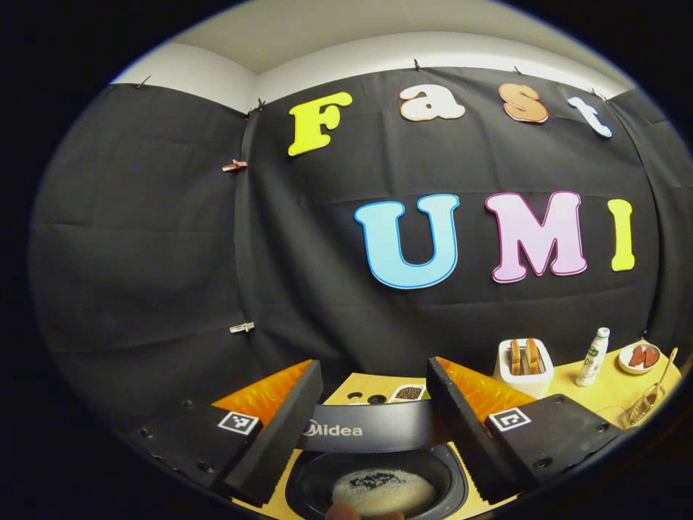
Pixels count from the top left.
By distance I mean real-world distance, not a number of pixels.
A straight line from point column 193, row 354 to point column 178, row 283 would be 27.3 cm long.
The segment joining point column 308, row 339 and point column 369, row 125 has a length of 94.7 cm.
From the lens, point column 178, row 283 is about 62.2 cm away.
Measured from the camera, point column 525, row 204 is 53.5 cm away.
